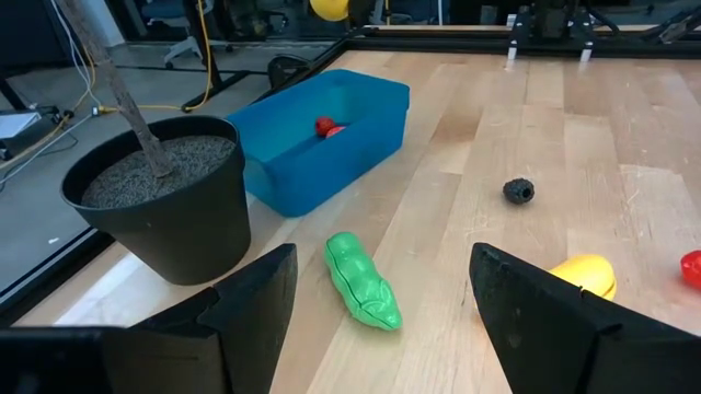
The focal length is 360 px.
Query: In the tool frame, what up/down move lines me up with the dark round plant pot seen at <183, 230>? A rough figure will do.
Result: Down: 4cm
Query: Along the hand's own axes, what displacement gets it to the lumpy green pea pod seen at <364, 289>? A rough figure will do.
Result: Left: 0cm, down: 8cm, forward: 10cm
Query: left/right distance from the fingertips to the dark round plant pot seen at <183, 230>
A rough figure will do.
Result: Left: 12cm
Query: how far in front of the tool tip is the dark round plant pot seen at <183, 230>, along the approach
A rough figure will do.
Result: 12cm
